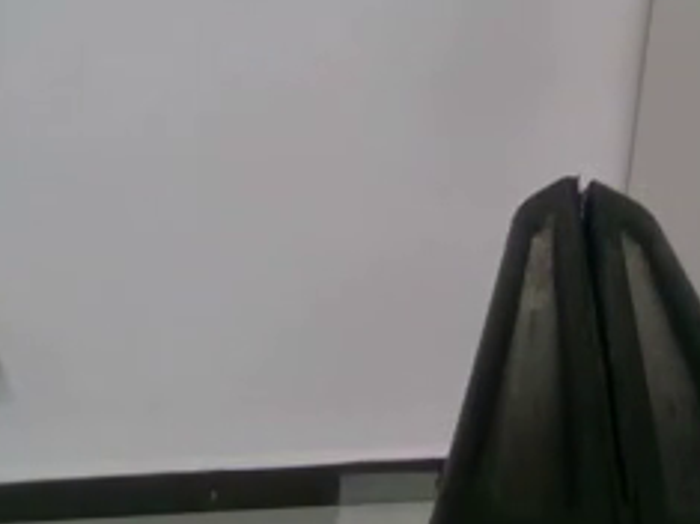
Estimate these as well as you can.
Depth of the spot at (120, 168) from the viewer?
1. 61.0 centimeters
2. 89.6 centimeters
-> 1.
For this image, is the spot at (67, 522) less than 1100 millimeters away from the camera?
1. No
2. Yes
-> 2.
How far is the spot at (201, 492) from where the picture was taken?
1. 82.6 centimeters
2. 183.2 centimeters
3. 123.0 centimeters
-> 1.
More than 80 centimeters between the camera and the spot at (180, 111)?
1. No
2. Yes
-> 1.
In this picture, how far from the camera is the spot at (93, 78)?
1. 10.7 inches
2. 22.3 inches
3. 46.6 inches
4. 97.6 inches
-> 2.
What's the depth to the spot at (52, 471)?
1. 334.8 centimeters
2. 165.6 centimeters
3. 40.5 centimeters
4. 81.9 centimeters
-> 4.
